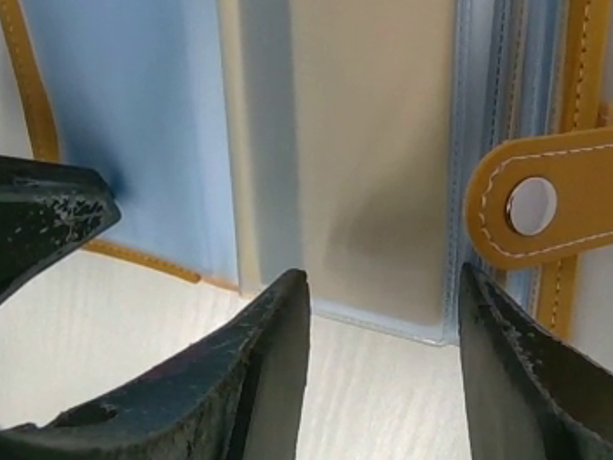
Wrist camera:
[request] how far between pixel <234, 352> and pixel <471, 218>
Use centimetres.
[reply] The straight-line distance between pixel <234, 352> and pixel <471, 218> is 4.1 cm.
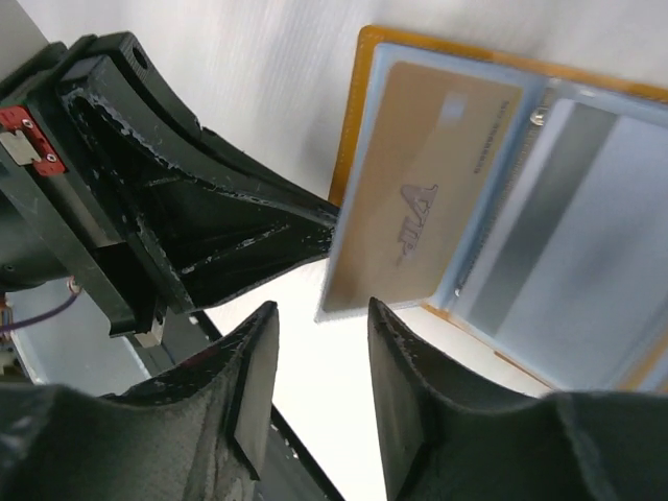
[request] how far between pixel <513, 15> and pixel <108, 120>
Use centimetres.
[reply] The straight-line distance between pixel <513, 15> and pixel <108, 120> is 13.5 cm.
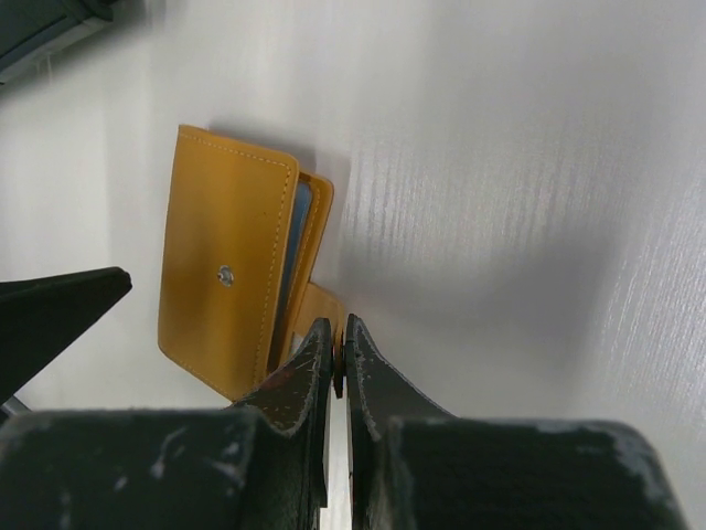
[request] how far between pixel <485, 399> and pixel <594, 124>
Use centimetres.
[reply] The straight-line distance between pixel <485, 399> and pixel <594, 124> is 8.6 cm.
